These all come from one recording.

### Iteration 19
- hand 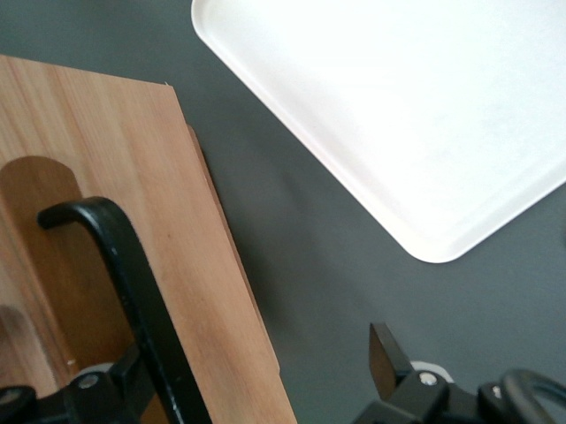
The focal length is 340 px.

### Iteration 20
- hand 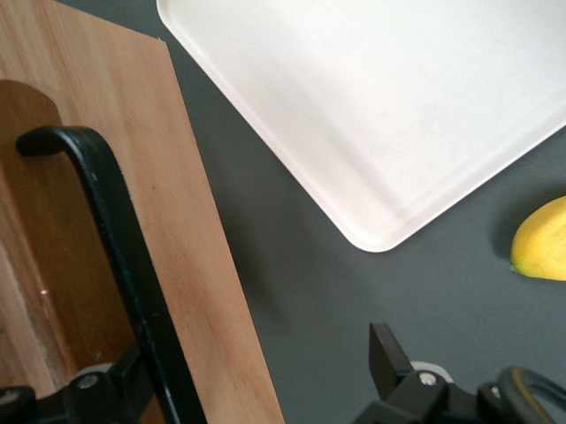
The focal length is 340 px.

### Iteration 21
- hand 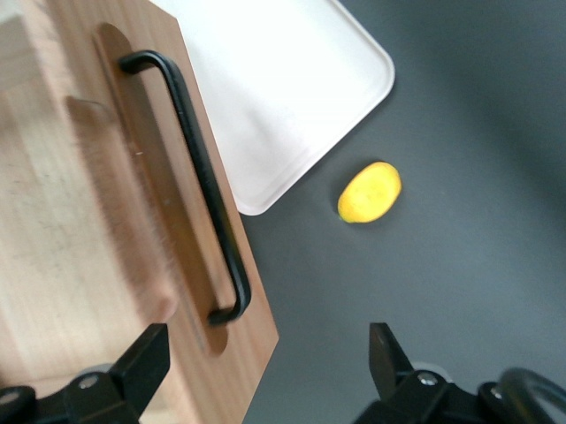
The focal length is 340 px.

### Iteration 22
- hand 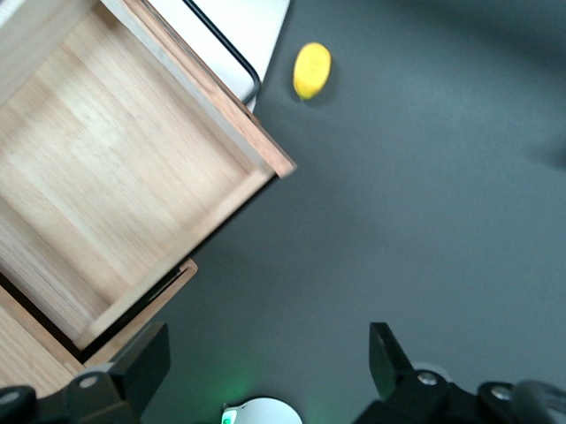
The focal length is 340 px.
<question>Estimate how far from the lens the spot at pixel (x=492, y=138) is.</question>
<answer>Roughly 21.9 inches.</answer>
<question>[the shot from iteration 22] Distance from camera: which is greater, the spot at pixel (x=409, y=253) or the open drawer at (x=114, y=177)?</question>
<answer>The more distant is the spot at pixel (x=409, y=253).</answer>
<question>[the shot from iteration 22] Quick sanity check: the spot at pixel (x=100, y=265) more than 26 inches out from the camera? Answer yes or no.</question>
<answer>no</answer>
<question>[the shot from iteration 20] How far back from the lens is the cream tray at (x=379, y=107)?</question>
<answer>It's roughly 12.6 inches from the lens.</answer>
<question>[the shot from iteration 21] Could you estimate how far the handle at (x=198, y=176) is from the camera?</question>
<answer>7.6 inches from the camera.</answer>
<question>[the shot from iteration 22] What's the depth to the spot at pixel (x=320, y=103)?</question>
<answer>22.3 inches from the camera.</answer>
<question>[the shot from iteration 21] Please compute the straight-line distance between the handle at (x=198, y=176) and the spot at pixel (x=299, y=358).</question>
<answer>~15.8 inches</answer>
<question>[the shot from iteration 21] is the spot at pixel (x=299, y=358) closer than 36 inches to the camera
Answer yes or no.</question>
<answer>yes</answer>
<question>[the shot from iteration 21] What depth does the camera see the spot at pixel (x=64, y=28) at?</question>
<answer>The camera is 6.2 inches from the spot at pixel (x=64, y=28).</answer>
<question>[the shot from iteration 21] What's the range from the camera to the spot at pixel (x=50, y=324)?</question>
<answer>Around 11.2 inches.</answer>
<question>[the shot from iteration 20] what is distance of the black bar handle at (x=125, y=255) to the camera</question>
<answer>About 4.3 inches.</answer>
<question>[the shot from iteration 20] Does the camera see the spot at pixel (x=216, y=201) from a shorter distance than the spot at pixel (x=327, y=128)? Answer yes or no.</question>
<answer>no</answer>
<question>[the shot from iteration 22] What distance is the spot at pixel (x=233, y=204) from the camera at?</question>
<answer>Around 13.0 inches.</answer>
